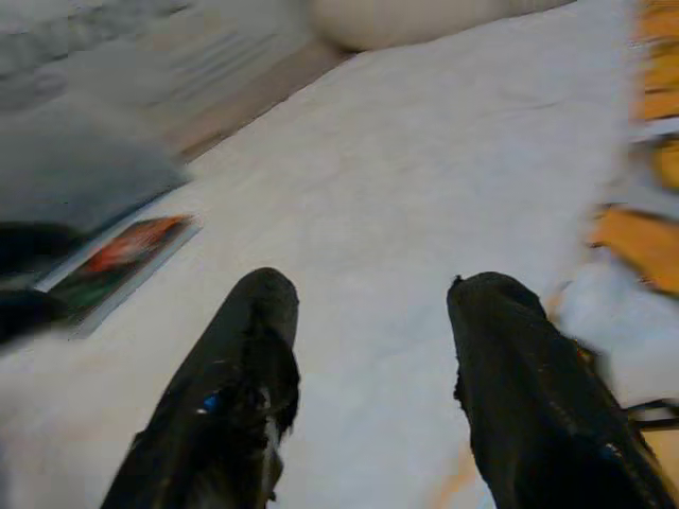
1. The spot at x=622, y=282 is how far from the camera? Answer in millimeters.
282
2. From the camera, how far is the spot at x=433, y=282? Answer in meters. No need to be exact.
0.35
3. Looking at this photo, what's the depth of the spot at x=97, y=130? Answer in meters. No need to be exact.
0.78
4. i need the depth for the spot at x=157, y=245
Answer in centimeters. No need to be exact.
55
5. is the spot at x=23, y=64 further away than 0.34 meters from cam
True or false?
True.
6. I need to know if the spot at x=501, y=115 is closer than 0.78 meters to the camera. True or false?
True.
